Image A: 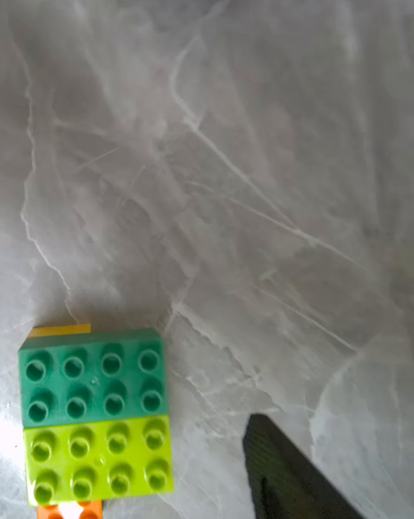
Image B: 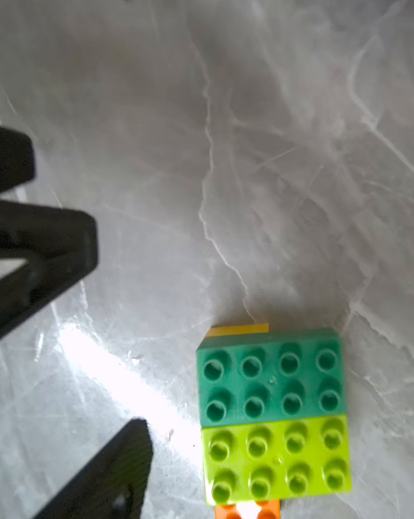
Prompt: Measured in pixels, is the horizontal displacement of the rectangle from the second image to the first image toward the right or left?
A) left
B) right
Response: A

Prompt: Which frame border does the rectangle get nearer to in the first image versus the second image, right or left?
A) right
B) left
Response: B

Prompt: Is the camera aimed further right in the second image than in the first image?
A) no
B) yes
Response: A

